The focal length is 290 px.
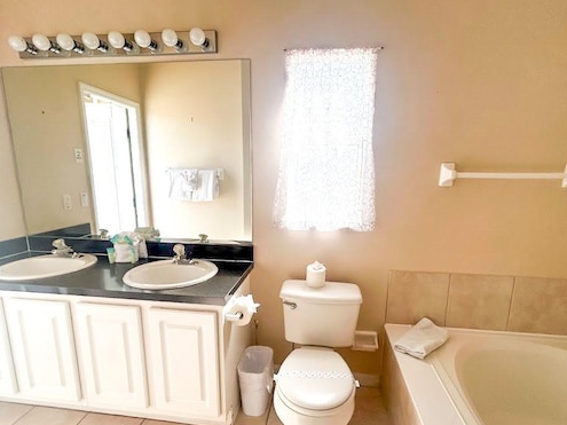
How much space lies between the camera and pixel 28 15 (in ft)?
5.84

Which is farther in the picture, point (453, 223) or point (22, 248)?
point (22, 248)

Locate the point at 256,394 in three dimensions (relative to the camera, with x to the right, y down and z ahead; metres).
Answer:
(-0.15, 1.00, 1.55)

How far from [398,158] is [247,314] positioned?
3.71 feet

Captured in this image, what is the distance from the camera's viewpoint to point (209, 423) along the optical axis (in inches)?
58.7

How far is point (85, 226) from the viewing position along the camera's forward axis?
6.38 ft

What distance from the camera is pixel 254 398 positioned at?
61.0 inches

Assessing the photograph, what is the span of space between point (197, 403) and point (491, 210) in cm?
183

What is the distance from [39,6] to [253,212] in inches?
65.7

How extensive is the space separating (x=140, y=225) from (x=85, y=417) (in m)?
1.11

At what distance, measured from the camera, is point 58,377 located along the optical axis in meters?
1.48

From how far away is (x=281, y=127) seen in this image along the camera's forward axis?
5.47 ft

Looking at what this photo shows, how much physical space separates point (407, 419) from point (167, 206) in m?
1.68

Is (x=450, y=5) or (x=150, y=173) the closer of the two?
(x=450, y=5)

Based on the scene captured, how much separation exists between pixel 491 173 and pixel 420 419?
120 cm

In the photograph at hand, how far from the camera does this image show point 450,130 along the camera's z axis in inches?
61.5

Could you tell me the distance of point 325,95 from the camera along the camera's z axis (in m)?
1.59

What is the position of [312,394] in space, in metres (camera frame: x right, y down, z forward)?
(0.12, 0.76, 1.17)

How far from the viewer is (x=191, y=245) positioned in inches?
71.5

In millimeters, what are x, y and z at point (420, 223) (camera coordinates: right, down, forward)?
(769, 72, 1636)
